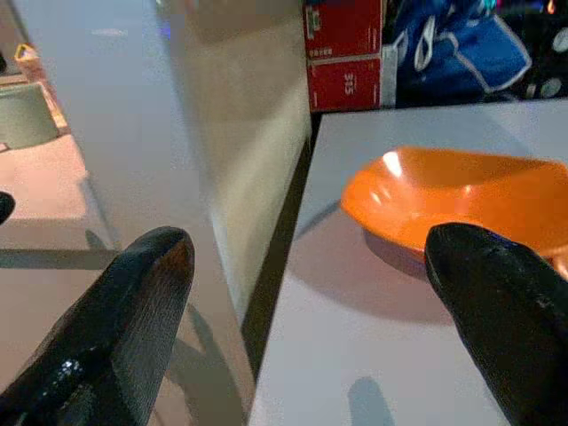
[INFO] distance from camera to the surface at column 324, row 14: 65.5 cm
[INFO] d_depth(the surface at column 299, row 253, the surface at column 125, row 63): 11.2 cm
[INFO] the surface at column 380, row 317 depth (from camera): 24.5 cm
